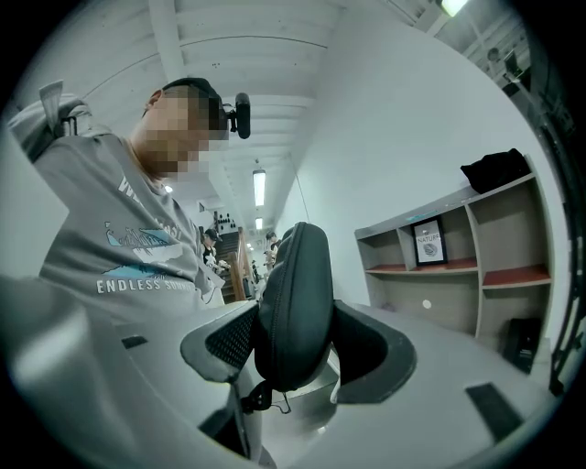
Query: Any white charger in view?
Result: no
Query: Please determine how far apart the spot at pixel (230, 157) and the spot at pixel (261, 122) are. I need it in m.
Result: about 0.73 m
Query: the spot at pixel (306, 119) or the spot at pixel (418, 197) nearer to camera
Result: the spot at pixel (418, 197)
